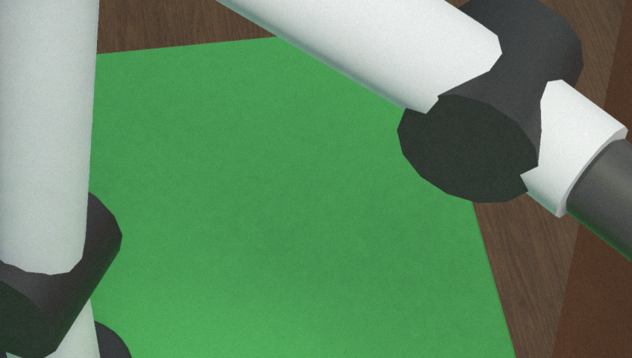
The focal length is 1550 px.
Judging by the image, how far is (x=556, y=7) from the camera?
2.57 meters

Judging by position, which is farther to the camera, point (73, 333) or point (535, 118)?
point (73, 333)

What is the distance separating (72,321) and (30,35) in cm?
25.5

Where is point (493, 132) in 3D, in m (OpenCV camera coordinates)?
(0.093, -0.025, 0.816)

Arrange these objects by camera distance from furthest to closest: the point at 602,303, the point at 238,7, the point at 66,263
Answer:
the point at 602,303
the point at 66,263
the point at 238,7

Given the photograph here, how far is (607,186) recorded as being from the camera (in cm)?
81.0

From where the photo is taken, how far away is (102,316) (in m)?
1.15

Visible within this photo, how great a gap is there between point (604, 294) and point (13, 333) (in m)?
0.77

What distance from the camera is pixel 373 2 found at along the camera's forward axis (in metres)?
0.78

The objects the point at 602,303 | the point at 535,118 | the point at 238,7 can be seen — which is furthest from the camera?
the point at 602,303

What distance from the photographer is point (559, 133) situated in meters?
0.82

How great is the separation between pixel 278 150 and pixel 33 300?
374 millimetres

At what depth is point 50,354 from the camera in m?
1.01

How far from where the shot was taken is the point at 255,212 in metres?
1.22

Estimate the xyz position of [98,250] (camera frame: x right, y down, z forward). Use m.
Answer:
(-0.138, 0.045, 0.977)

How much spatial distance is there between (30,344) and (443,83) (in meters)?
0.33

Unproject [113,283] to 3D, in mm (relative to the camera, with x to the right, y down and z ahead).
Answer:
(-153, 79, 1172)

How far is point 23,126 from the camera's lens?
829mm

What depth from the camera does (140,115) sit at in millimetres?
1289

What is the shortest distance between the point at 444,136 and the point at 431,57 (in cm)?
5.3

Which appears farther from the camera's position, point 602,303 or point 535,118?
point 602,303

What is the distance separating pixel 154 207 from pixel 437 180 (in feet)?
1.35

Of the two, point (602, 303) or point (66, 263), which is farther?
point (602, 303)
